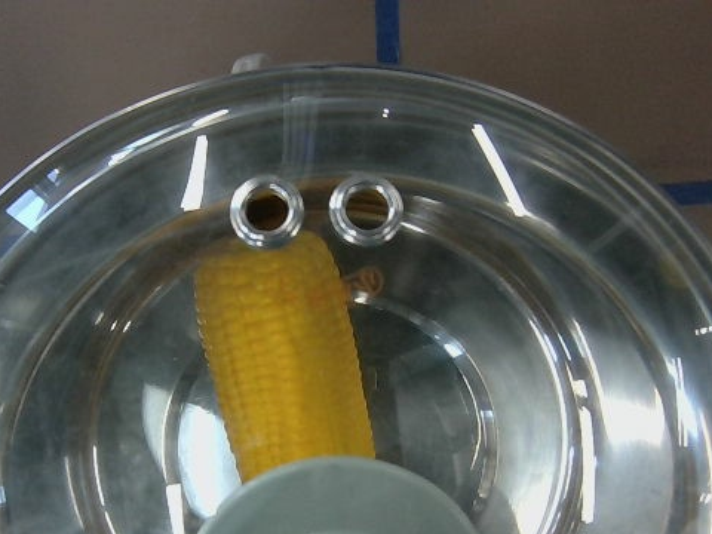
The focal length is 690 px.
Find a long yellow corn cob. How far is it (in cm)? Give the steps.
Location: (278, 341)
Edges: (210, 366), (353, 338)
Span in the image = √((353 - 210)² + (366 - 338)²) = 146 px
Actual span ≈ 4.9 cm
Distance = focal length × actual span / span in the image = 690 × 4.9 / 146 = 23.2 cm
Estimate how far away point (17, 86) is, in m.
0.298
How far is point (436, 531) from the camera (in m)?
0.149
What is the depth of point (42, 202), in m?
0.170
